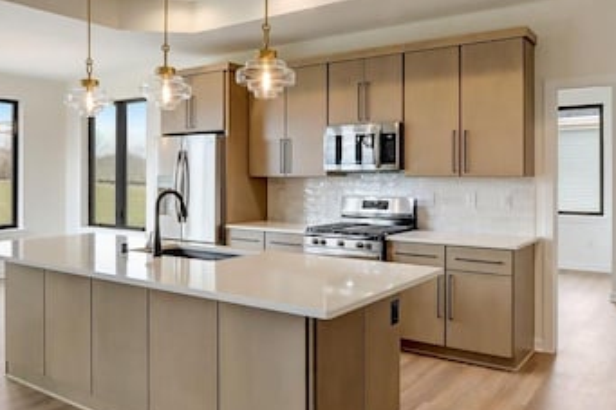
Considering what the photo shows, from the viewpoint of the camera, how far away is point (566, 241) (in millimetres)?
7470

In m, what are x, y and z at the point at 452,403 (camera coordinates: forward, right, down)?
(3.33, 0.85, 1.15)

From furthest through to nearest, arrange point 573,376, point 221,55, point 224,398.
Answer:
point 221,55 → point 573,376 → point 224,398

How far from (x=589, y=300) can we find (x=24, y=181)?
22.9 feet

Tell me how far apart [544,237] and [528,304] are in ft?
1.68

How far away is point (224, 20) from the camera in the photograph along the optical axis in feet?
16.3

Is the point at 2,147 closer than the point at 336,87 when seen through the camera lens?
No

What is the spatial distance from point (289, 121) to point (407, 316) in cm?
207

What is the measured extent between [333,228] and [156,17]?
8.22ft

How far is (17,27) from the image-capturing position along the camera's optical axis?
5026mm

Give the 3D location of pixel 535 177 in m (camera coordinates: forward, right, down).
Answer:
(4.14, 1.72, -0.21)

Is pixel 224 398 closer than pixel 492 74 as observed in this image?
Yes

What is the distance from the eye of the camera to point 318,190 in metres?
5.41

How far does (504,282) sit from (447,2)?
2.09 m

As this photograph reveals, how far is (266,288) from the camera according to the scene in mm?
2377

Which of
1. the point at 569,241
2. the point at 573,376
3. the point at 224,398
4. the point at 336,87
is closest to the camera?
the point at 224,398

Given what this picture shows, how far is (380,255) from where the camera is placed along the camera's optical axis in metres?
4.20

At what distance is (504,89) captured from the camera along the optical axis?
3.94 meters

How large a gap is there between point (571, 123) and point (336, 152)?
4368mm

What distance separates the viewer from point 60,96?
7.93 metres

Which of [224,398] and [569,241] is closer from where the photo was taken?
[224,398]

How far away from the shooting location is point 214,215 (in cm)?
533

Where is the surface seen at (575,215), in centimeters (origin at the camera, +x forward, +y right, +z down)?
(740, 361, 14)
